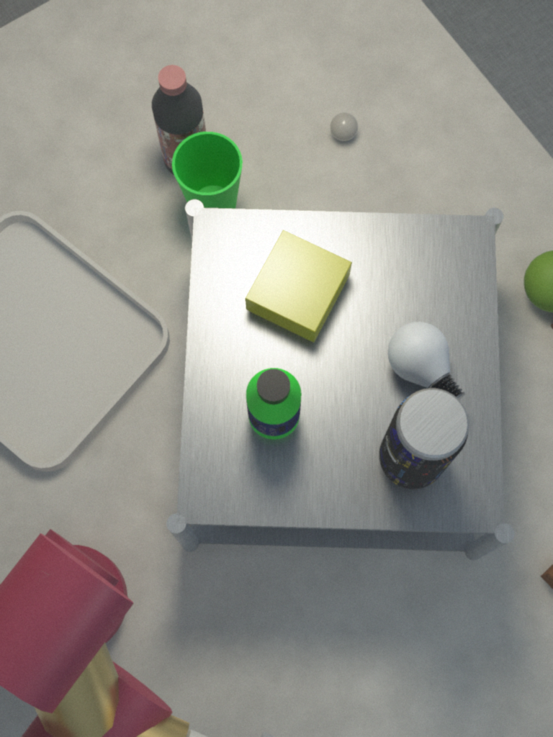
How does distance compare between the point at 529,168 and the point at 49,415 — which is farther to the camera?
the point at 529,168

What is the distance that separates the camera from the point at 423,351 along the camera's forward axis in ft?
3.21

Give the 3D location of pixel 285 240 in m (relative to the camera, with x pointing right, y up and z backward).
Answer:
(0.009, 0.129, -1.036)

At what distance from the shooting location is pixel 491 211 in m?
1.08

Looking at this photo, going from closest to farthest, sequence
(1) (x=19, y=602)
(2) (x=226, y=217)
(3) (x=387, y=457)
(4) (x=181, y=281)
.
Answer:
(1) (x=19, y=602)
(3) (x=387, y=457)
(2) (x=226, y=217)
(4) (x=181, y=281)

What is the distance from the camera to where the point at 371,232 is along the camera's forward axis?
1.08 metres

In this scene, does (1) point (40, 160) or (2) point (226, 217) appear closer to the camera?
(2) point (226, 217)

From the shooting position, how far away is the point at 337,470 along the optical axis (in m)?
1.01

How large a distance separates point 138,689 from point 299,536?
35.8 centimetres

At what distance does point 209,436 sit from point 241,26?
1.988 feet

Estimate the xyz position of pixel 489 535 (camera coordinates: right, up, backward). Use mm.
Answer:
(210, -164, -1011)

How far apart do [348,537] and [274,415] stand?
0.27m

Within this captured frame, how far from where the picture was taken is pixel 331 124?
1.27m

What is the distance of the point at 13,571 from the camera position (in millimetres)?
747

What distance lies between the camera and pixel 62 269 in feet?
4.07

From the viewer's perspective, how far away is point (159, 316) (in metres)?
1.20

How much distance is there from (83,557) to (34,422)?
24.5cm
